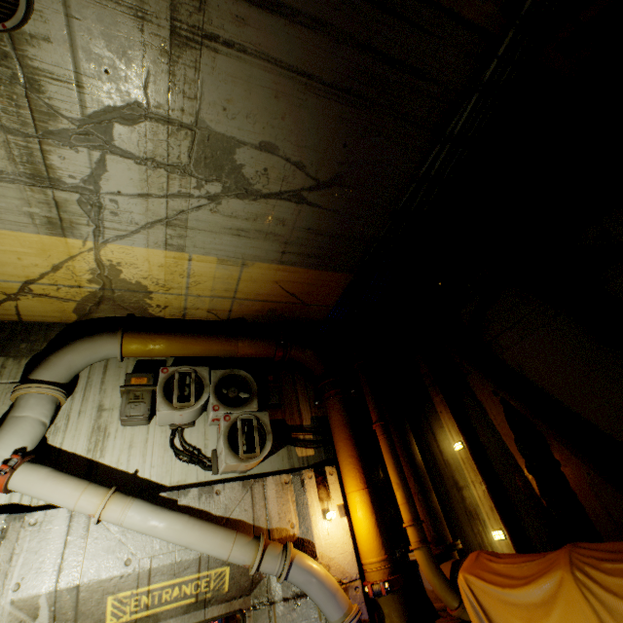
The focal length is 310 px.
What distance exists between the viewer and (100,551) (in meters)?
3.95

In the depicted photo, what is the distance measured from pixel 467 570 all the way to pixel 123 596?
4.37 metres

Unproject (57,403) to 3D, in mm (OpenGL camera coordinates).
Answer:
(-3765, -1366, -4625)

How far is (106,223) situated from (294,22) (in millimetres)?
3414

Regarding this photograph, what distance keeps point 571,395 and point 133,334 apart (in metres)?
6.78

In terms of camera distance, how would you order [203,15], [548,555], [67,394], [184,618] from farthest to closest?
[67,394]
[184,618]
[548,555]
[203,15]

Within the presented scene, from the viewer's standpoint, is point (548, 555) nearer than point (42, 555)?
Yes

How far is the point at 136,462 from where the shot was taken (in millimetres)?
4895

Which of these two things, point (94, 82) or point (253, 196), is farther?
point (253, 196)

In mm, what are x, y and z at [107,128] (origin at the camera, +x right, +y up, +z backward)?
(-2279, 2050, -3480)

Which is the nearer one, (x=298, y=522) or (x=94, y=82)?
(x=94, y=82)

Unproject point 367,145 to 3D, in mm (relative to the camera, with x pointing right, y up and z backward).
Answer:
(760, 2254, -4230)

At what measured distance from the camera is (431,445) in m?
6.38

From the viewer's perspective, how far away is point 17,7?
262 centimetres

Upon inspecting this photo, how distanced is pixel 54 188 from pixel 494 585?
7.12 meters

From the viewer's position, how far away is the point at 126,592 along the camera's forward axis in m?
3.93

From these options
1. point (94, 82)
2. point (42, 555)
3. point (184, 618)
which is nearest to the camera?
point (94, 82)

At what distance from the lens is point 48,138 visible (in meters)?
3.45

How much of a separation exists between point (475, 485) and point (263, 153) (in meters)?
6.31

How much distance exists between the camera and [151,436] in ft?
17.0

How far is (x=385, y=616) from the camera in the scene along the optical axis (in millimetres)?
4328

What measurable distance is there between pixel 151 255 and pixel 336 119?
134 inches

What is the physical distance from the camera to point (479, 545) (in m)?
5.29
